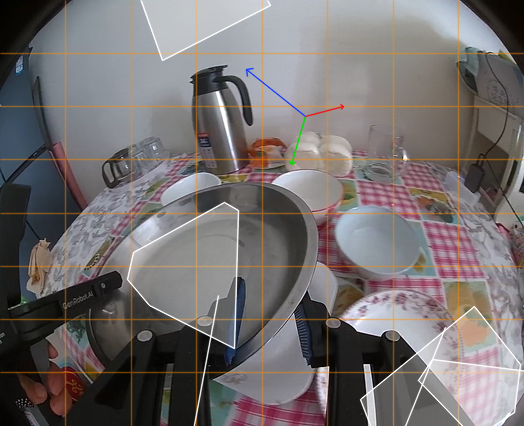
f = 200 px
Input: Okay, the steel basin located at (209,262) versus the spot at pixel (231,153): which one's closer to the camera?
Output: The steel basin located at (209,262) is closest.
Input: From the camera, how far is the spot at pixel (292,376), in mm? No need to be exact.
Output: The spot at pixel (292,376) sits about 152mm away.
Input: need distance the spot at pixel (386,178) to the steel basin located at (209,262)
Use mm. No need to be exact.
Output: Around 406mm, point to point.
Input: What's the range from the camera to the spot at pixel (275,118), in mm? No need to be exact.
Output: The camera is 555mm from the spot at pixel (275,118).
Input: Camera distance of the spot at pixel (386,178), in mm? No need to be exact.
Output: It's roughly 383mm from the lens.
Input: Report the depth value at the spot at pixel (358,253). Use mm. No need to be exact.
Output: Around 241mm.
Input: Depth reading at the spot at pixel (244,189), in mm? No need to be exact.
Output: The spot at pixel (244,189) sits about 225mm away.
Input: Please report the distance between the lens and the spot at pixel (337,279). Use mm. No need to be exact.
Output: That's 248mm.
